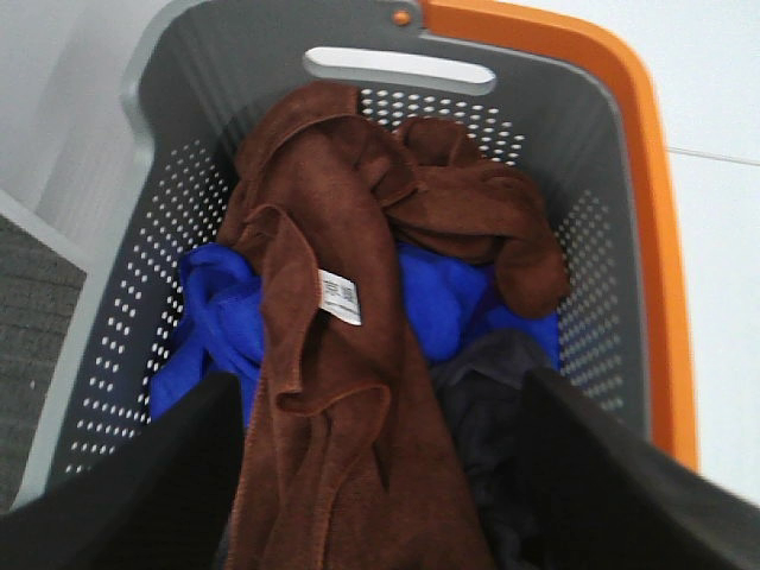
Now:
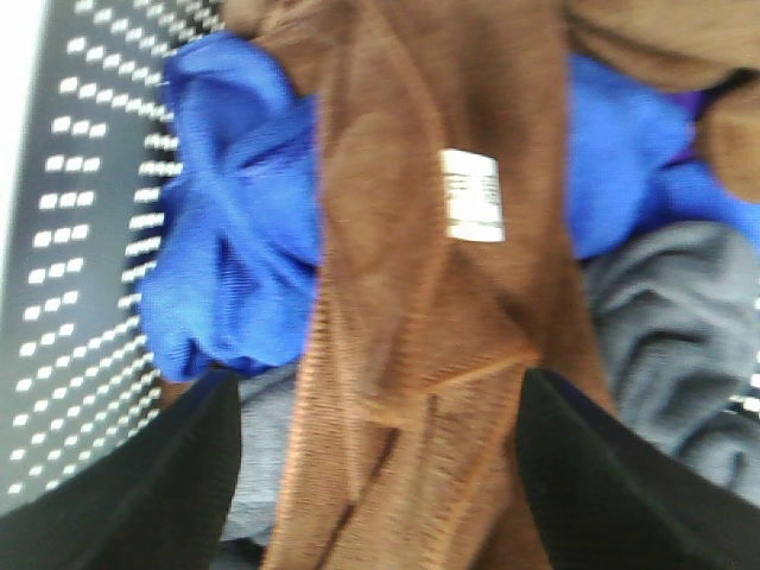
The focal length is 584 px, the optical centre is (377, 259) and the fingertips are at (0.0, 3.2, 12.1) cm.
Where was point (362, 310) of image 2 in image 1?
[281, 362]
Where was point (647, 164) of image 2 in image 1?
[462, 300]
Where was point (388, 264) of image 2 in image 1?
[293, 331]
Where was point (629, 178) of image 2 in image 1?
[447, 303]
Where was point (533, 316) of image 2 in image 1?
[389, 374]
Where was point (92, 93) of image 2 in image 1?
[139, 274]
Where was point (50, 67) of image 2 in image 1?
[125, 255]
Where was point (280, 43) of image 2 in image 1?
[245, 247]
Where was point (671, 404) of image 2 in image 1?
[491, 436]
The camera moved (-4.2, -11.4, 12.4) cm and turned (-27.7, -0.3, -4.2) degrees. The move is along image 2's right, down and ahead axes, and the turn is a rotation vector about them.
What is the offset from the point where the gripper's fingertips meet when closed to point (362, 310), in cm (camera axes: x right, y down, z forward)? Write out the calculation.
Match in image 1: (281, 362)
Lens distortion: small
Corrected for the turn = (281, 362) rotated by (27.7, 0.3, 4.2) degrees = (284, 65)
Parallax in y = 65 - 310 = -245 px
Pixels from centre = 65 - 259 = -194 px
Depth = (focal length · move down - pixels from centre · move ahead) / parallax = (584 · (-11.4) - (-194) · 12.4) / (-245) = (-6657.6 - (-2405.6)) / (-245) = -4252 / (-245) = 17.4 cm
Right of the camera = (x - centre x) · depth / focal length = (362 - 377) · 17.4 / 584 = -0.4 cm
Down from the camera = (y - centre y) · depth / focal length = (310 - 259) · 17.4 / 584 = 1.5 cm
From the fingertips = (right, down, depth) - fingertips = (-0.4, 1.5, 17.4) - (0.0, 3.2, 12.1) = (-0.4, -1.7, 5.3) cm
Is that point where the fingertips would close? no
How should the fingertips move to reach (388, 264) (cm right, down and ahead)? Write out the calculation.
Match in image 1: (293, 331)
Lens distortion: small
Corrected for the turn = (293, 331) rotated by (27.7, 0.3, 4.2) degrees = (297, 32)
Parallax in y = 32 - 264 = -232 px
Pixels from centre = 32 - 259 = -227 px
Depth = (focal length · move down - pixels from centre · move ahead) / parallax = (584 · (-11.4) - (-227) · 12.4) / (-232) = (-6657.6 - (-2814.8)) / (-232) = -3842.8 / (-232) = 16.6 cm
Right of the camera = (x - centre x) · depth / focal length = (388 - 377) · 16.6 / 584 = 0.3 cm
Down from the camera = (y - centre y) · depth / focal length = (264 - 259) · 16.6 / 584 = 0.1 cm
From the fingertips = (right, down, depth) - fingertips = (0.3, 0.1, 16.6) - (0.0, 3.2, 12.1) = (0.3, -3.1, 4.5) cm
Is that point where the fingertips would close? no
